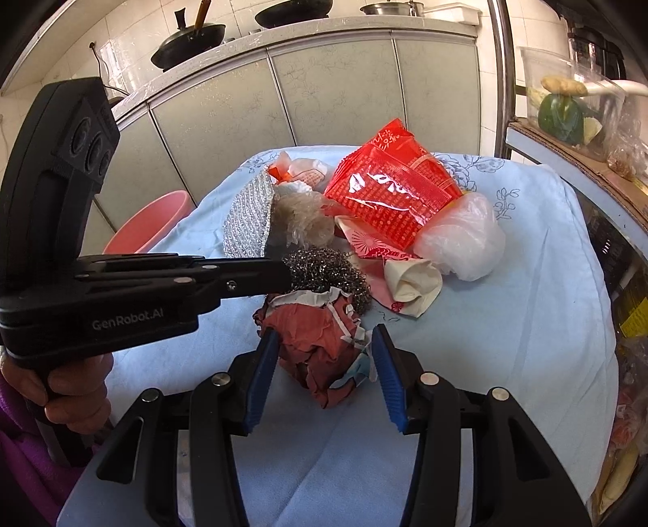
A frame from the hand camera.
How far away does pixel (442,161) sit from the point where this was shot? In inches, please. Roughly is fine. Its depth is about 10 inches.
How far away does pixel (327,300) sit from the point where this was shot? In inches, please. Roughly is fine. Its depth is about 5 inches.
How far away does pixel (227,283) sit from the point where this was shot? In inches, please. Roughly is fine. Its depth is about 4 inches.
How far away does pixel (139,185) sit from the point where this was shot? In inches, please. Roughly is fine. Its depth is about 26 inches.
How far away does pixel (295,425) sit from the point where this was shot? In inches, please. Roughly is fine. Its depth is about 5 inches.
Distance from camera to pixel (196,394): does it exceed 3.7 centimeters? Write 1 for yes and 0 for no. 1
